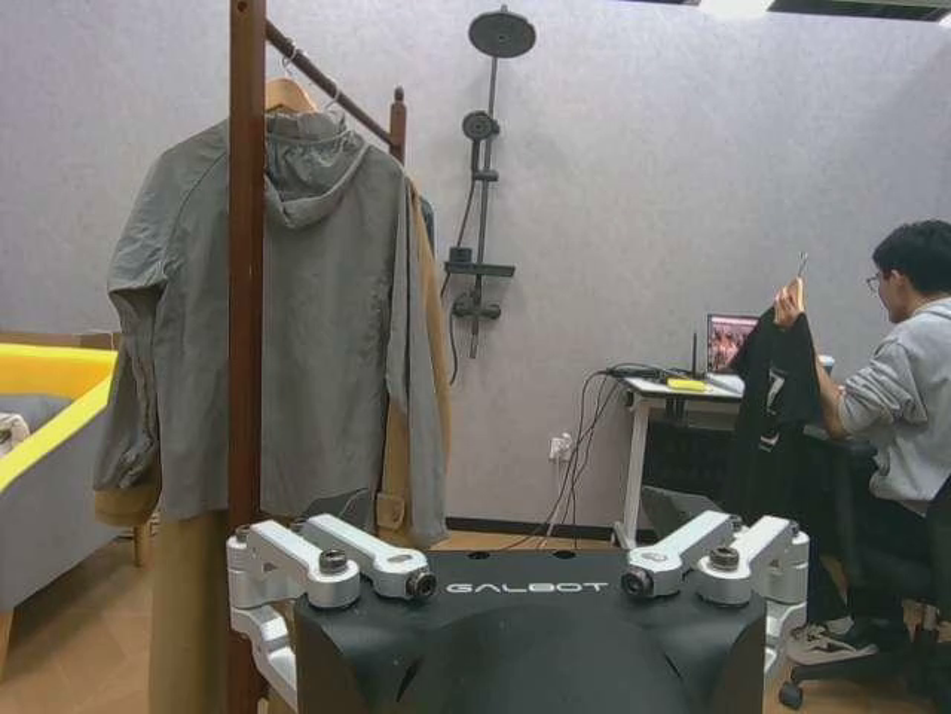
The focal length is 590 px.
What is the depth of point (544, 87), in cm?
228.7
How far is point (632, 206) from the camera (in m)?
2.336
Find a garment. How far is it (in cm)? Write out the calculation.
Location: (896, 400)
Opposite edges: (895, 327), (895, 499)
Apparent size = 499 − 327 = 172 px
Real size ≈ 41.5 cm
Depth = focal length × real size ÷ apparent size = 590 × 41.5 ÷ 172 = 142.4 cm
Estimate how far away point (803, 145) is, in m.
2.297
